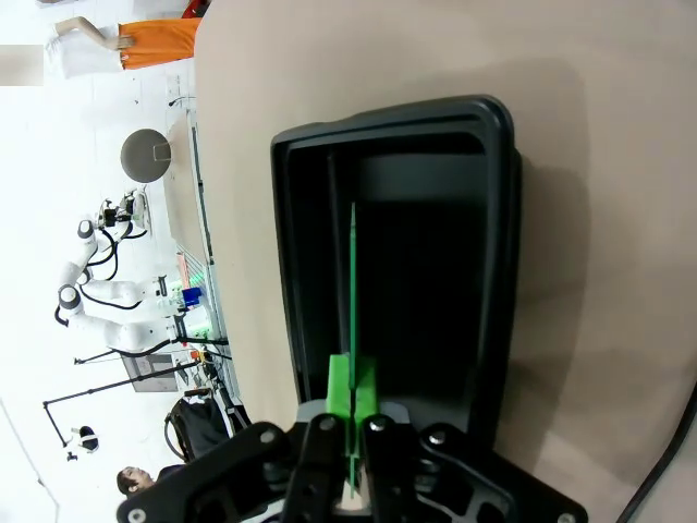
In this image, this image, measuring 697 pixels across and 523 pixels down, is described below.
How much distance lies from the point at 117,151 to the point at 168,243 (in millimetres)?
821

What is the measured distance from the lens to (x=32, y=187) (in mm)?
2126

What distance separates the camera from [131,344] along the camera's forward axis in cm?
140.0

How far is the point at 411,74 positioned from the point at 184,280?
2118 millimetres

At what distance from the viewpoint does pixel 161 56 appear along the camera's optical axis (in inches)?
64.24

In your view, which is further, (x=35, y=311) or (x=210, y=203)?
(x=35, y=311)

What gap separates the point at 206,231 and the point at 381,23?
130.5cm

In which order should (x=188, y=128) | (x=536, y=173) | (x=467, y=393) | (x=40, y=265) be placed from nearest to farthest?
(x=536, y=173) < (x=467, y=393) < (x=188, y=128) < (x=40, y=265)

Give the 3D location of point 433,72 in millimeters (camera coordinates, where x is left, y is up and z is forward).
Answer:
(-32, 75, 131)

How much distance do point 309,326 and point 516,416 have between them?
0.126 meters

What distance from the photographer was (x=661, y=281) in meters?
0.079

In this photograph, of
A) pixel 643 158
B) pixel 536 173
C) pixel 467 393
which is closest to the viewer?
pixel 643 158

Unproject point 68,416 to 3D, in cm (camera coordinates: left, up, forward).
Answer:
(227.0, -117.3, 240.1)

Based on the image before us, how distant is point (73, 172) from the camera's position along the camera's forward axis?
2.297 metres

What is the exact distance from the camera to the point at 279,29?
0.754 feet

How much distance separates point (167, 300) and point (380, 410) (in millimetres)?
2273

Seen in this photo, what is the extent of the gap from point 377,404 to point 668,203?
10.6 centimetres

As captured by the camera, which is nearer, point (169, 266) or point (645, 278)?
point (645, 278)

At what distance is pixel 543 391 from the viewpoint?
0.392 feet

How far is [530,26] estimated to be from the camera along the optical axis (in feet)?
0.304

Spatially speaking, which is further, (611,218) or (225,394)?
(225,394)

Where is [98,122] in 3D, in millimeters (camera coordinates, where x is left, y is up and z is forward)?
(1866, 1107, 2325)

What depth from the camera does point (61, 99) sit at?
6.927 feet
